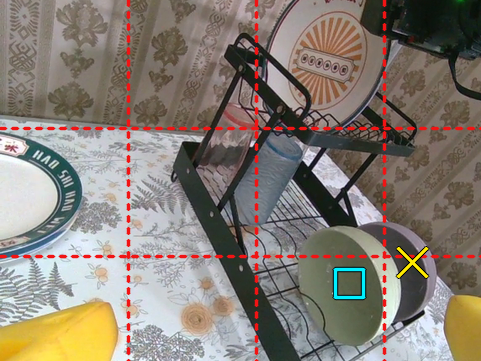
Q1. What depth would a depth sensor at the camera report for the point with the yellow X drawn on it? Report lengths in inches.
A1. Somewhere near 18.0 inches.

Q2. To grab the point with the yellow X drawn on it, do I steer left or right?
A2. That's right.

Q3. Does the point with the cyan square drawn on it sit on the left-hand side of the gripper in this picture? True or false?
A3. false

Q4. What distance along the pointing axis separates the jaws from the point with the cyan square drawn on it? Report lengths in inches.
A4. That'd be 11.7 inches.

